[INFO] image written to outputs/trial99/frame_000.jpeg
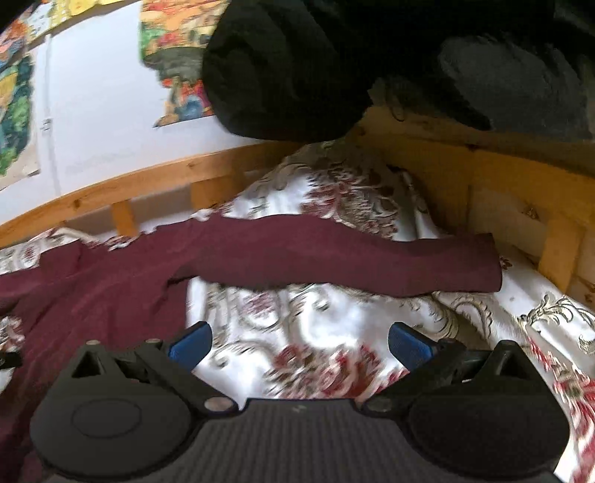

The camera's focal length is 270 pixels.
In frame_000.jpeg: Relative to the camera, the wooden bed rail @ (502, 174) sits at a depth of 26.2 centimetres.
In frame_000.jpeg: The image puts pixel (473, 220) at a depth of 32.6 centimetres.
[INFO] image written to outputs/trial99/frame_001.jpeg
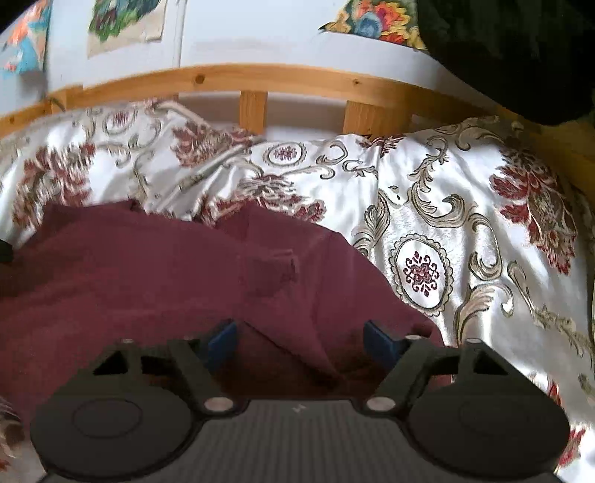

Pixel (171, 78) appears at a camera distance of 40.9 centimetres.
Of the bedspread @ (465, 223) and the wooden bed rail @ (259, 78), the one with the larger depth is the wooden bed rail.
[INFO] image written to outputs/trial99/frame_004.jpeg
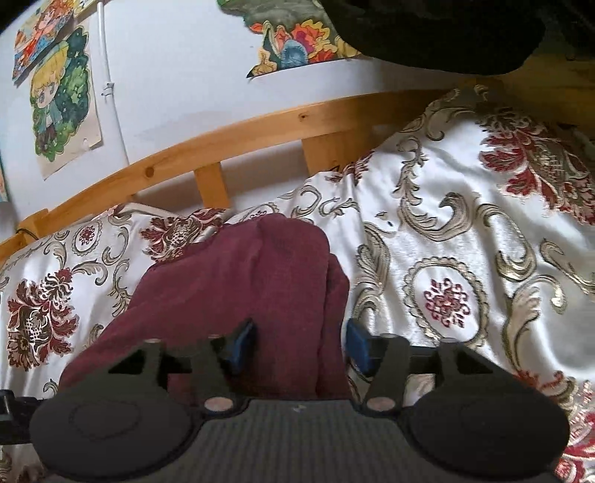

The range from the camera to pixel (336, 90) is 43.4 centimetres.
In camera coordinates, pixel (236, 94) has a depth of 43.7 centimetres.
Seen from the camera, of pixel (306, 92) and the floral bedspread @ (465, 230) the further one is pixel (306, 92).
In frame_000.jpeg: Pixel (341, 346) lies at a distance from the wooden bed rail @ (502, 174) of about 28.0 centimetres.
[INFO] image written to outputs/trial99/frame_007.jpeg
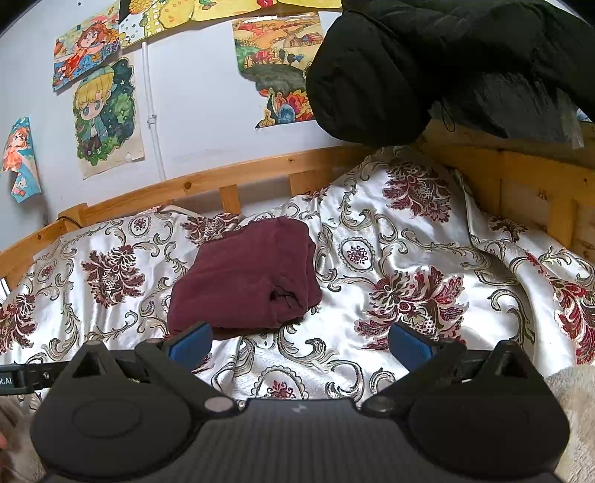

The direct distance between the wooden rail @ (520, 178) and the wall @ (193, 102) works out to 82.2 centimetres.
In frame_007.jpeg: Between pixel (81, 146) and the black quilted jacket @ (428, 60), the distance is 97.4 centimetres.
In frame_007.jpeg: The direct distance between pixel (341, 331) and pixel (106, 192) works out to 82.5 centimetres.
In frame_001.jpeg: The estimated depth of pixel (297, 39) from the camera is 41.1 centimetres.
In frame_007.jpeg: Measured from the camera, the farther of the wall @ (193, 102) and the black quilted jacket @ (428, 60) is the wall.
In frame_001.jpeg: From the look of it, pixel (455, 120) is 39.9 centimetres from the camera.
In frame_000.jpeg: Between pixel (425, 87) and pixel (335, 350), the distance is 31.2 centimetres.
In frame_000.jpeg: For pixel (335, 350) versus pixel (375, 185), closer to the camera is pixel (335, 350).
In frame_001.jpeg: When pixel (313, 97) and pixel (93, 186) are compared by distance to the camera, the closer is pixel (93, 186).
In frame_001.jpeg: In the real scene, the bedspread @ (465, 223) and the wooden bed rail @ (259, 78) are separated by 40.3 centimetres, point to point.
